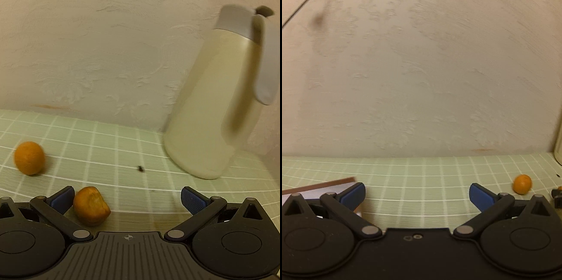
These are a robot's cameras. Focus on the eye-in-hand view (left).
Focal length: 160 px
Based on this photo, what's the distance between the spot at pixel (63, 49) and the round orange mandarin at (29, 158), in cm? 19.9 centimeters
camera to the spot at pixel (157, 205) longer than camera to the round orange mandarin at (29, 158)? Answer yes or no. yes
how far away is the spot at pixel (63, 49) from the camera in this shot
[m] 0.228 meters
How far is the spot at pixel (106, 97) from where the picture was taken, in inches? 11.5 inches
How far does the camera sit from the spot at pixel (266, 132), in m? 0.381 meters
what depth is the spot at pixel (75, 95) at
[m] 0.281 meters
